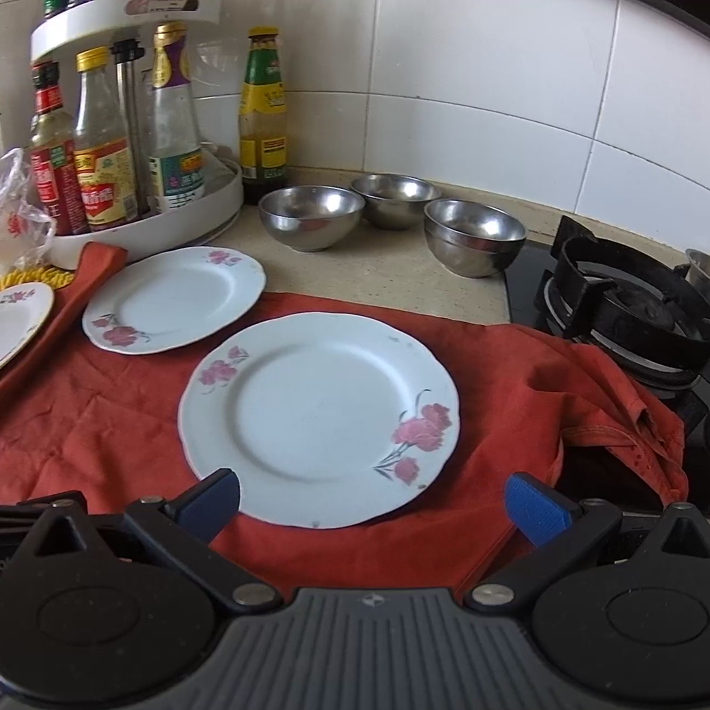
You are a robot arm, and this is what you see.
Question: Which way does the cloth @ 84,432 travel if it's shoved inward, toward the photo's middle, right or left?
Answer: Right

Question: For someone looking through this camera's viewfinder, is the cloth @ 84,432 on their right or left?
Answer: Left

